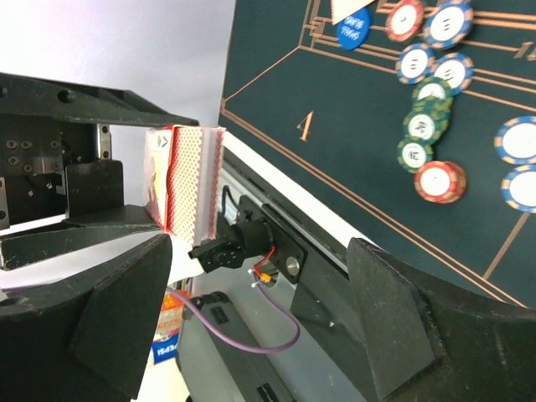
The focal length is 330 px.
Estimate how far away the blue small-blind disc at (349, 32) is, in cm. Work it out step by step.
Actual size ~ 4.4 cm
Edge pixels: (338, 40), (370, 21)
Size in pixels = sqrt((370 - 338)**2 + (40 - 21)**2) = 37 px
Depth = focal length * actual size / size in pixels = 330 * 4.4 / 37 = 39.2 cm
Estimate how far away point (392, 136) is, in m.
0.37
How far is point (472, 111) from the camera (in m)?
0.30
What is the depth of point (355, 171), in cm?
41.9
